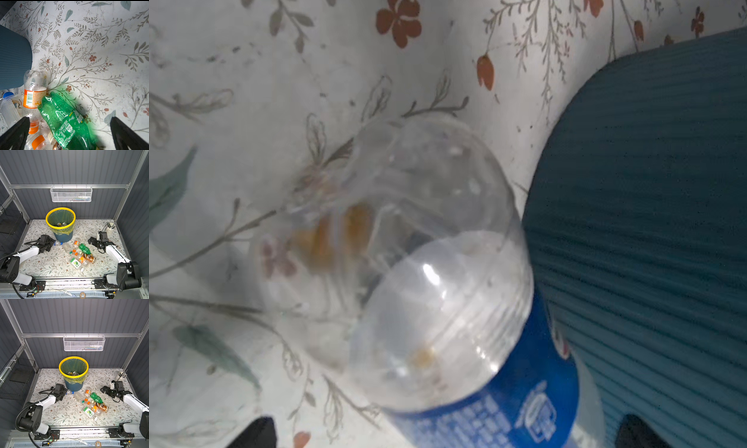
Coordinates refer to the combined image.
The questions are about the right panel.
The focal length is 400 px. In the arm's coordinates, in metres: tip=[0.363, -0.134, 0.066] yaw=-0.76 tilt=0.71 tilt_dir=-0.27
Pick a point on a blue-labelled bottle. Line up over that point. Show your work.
Blue-labelled bottle: pixel (477, 397)
Going straight down, the gripper lands at: (437, 441)
Gap right in the picture ~ 0.005 m
Gap up in the picture ~ 0.012 m
Picture right, in the arm's axes = (cos(yaw), sin(yaw)) = (cos(-0.76), sin(-0.76)) = (0.725, -0.689)
Picture up, in the arm's axes = (-sin(yaw), cos(yaw)) = (0.689, 0.725)
Move = gap right * picture right + gap up * picture up = 0.005 * (0.725, -0.689) + 0.012 * (0.689, 0.725) = (0.012, 0.005) m
New position = tip + move = (0.363, -0.134) + (0.012, 0.005) = (0.375, -0.129) m
Distance to move = sqrt(0.012**2 + 0.005**2) = 0.013 m
Lined up to begin with (within 0.02 m)? 0.013 < 0.02, so yes
